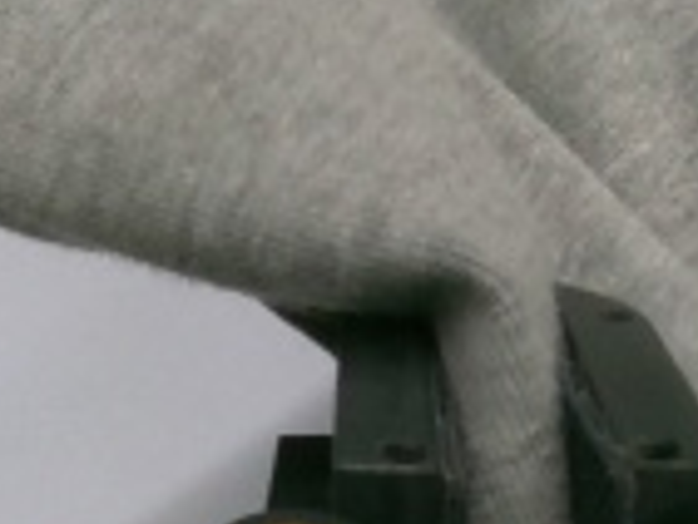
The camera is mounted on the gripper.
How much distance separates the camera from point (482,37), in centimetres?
10.7
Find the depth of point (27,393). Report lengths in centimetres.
27.7
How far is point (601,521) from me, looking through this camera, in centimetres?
7.8
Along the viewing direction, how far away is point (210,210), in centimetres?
8.1
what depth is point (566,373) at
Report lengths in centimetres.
8.9
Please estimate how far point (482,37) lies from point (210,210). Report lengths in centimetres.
4.0
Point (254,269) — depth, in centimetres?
8.3
